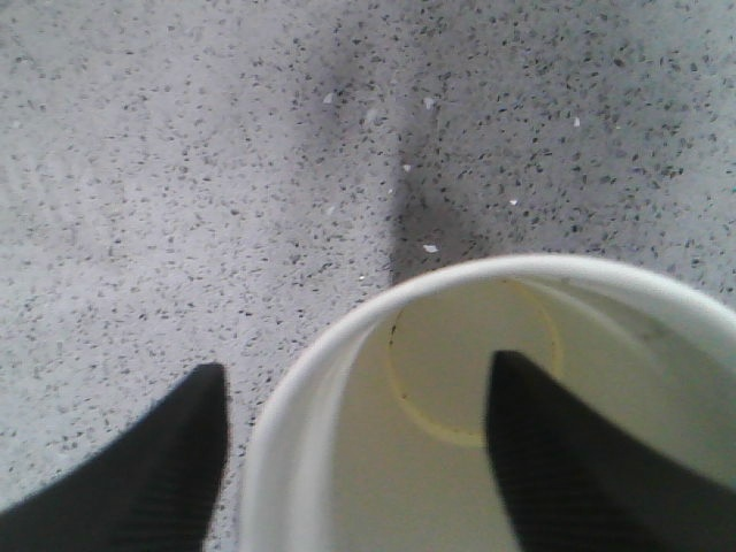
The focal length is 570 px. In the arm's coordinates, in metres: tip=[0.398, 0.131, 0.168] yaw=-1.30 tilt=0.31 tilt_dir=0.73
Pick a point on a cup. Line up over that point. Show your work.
Cup: pixel (366, 460)
Spot straight below the gripper: (377, 335)
Gap right in the picture ~ -0.002 m
Gap up in the picture ~ -0.033 m
Picture right, in the arm's axes = (cos(yaw), sin(yaw)) = (cos(-1.30), sin(-1.30)) = (0.267, -0.964)
Picture up, in the arm's axes = (-sin(yaw), cos(yaw)) = (0.964, 0.267)
Move = gap right * picture right + gap up * picture up = -0.002 * (0.267, -0.964) + (-0.033) * (0.964, 0.267) = (-0.032, -0.007) m
New position = tip + move = (0.398, 0.131) + (-0.032, -0.007) = (0.366, 0.124) m
Length of the move = sqrt((-0.032)**2 + (-0.007)**2) = 0.033 m
Lined up already (within 0.02 m)? 0.033 >= 0.02, so no
